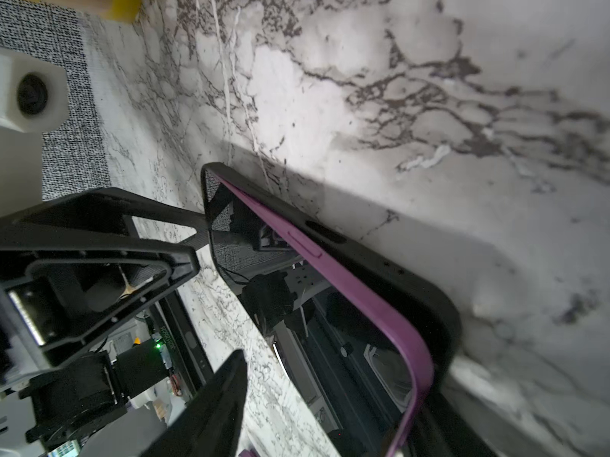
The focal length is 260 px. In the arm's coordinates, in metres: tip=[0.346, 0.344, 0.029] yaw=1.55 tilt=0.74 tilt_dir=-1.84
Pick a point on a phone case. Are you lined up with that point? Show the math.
Phone case: at (409, 292)
Going straight down, the gripper lands at: (337, 347)
Gap right in the picture ~ 0.026 m
Gap up in the picture ~ 0.035 m
Picture right, in the arm's axes = (cos(yaw), sin(yaw)) = (cos(1.55), sin(1.55)) = (0.021, 1.000)
Picture up, in the arm's axes = (-sin(yaw), cos(yaw)) = (-1.000, 0.021)
Move = gap right * picture right + gap up * picture up = 0.026 * (0.021, 1.000) + 0.035 * (-1.000, 0.021) = (-0.034, 0.027) m
New position = tip + move = (0.346, 0.344) + (-0.034, 0.027) = (0.312, 0.371) m
Distance to move = sqrt((-0.034)**2 + 0.027**2) = 0.043 m
Lined up (within 0.02 m)? 0.043 >= 0.02, so no
